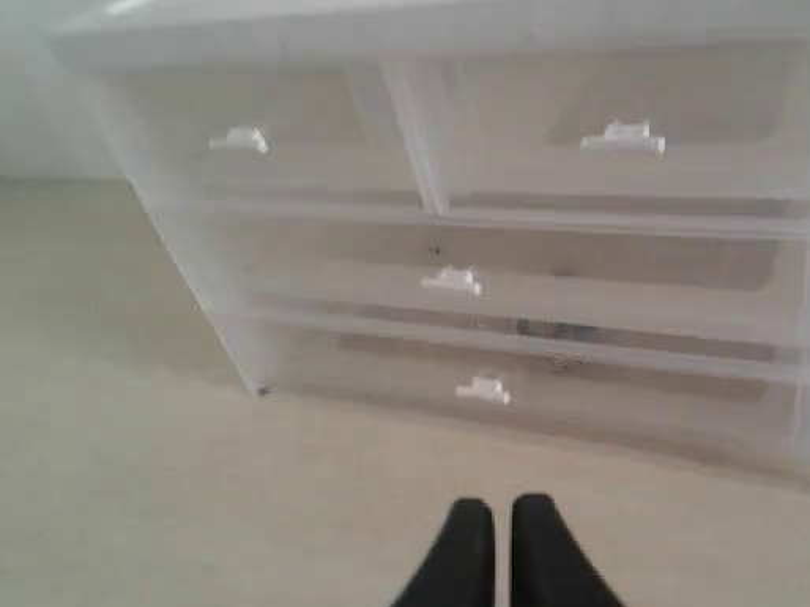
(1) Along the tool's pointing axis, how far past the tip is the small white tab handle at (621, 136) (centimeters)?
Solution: 19.5
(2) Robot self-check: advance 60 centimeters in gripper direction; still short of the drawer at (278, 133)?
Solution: No
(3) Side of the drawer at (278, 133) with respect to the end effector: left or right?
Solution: left
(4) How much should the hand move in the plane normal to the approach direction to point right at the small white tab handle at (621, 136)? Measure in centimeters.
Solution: 4.7 right, 4.4 up
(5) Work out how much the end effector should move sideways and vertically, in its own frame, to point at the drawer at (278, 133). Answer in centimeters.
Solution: 9.8 left, 3.8 up
